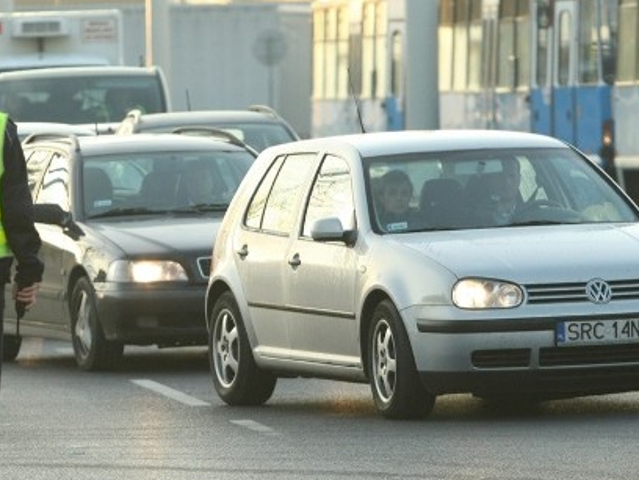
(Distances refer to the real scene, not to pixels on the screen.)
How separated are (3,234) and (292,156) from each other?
5934 millimetres

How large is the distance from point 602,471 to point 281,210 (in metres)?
4.43

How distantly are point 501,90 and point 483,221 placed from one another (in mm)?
30515

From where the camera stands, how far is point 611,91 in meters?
42.0

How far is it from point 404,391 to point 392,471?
221 cm

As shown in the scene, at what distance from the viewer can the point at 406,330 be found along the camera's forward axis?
15154 millimetres

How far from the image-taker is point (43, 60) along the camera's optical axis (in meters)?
43.9

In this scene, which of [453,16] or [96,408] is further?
[453,16]

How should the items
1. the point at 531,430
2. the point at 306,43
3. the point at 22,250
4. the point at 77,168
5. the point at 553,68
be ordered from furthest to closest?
the point at 306,43 > the point at 553,68 > the point at 77,168 > the point at 531,430 > the point at 22,250

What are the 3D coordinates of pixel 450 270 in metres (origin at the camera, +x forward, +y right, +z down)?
(15.10, 0.58, 0.14)

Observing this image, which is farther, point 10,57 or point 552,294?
point 10,57

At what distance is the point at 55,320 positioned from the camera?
2047cm

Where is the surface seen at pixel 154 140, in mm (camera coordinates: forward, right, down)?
(21271, -1041, -627)

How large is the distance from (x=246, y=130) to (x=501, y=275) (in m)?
13.3

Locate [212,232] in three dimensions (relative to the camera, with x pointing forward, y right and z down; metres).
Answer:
(19.69, -0.63, -0.04)

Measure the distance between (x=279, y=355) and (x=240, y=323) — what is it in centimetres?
46

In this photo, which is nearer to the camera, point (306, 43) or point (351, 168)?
point (351, 168)

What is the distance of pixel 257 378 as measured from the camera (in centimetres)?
1680

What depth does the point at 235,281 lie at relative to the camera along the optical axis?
56.3 ft

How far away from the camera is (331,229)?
15.9m

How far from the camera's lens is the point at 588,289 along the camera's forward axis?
15.1 m

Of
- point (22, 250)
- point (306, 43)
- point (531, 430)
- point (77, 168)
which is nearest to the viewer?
point (22, 250)

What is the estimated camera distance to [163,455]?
14.0 metres
